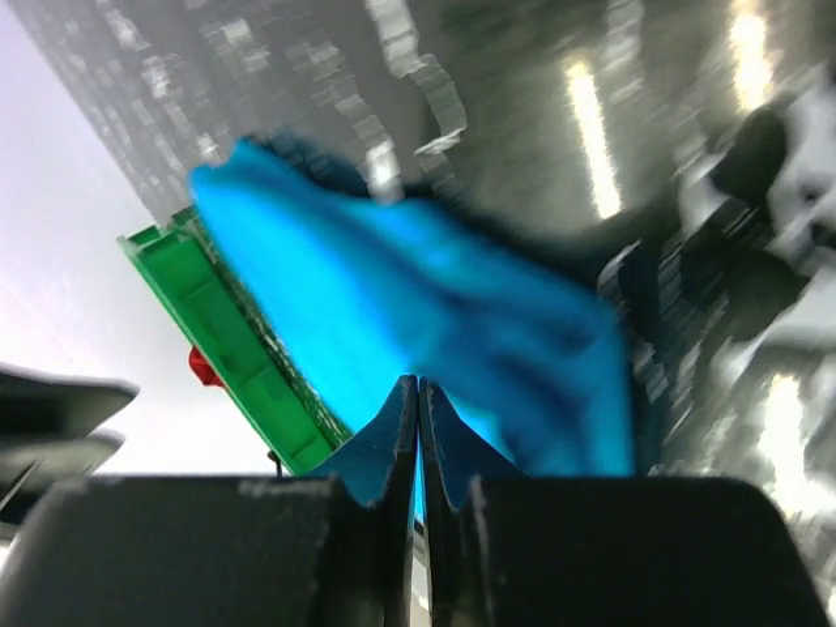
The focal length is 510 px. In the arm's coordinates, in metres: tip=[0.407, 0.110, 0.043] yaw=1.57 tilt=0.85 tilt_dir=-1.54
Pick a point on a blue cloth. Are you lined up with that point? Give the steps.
Blue cloth: pixel (431, 314)
Where the gripper would land if lowered straight down: (447, 362)
Error right in the picture ≈ -0.013 m
Error up in the picture ≈ 0.007 m
Picture right, in the arm's axes = (cos(yaw), sin(yaw)) = (cos(1.57), sin(1.57)) = (0.001, 1.000)
Picture up, in the arm's axes = (-sin(yaw), cos(yaw)) = (-1.000, 0.001)
Move = error right × picture right + error up × picture up = -0.013 × (0.001, 1.000) + 0.007 × (-1.000, 0.001) = (-0.007, -0.013) m
Goal = tip + move = (0.407, 0.110) + (-0.007, -0.013) = (0.400, 0.097) m
Distance to move = √((-0.007)² + (-0.013)²) = 0.015 m
Lined up (within 0.02 m)? 0.015 < 0.02, so yes
